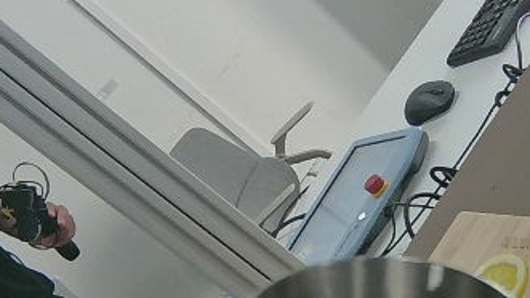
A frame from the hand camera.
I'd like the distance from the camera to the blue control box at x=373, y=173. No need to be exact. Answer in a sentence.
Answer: Its depth is about 1125 mm.
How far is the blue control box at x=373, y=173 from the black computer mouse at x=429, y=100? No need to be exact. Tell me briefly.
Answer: Roughly 156 mm.
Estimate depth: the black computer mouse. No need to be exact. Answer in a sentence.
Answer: The depth is 1174 mm.
